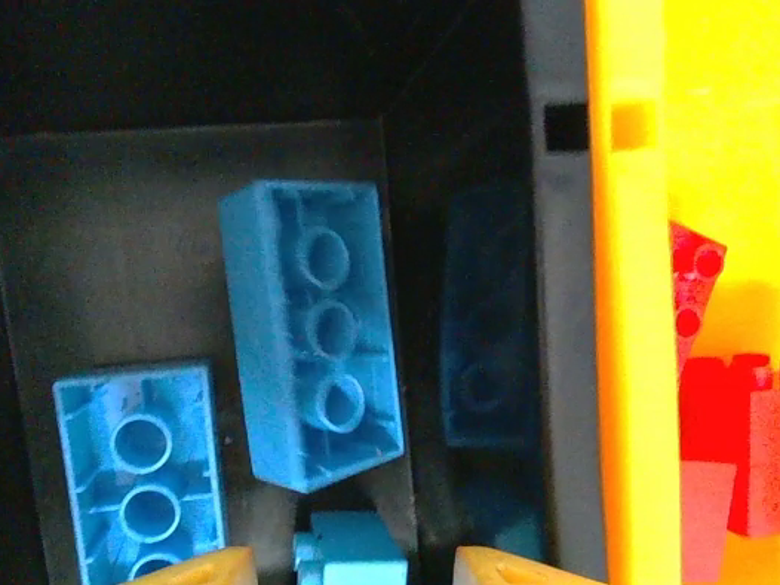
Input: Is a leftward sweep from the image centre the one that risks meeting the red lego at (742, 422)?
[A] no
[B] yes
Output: A
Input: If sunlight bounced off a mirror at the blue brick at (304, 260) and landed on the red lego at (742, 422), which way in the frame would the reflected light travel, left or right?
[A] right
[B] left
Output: A
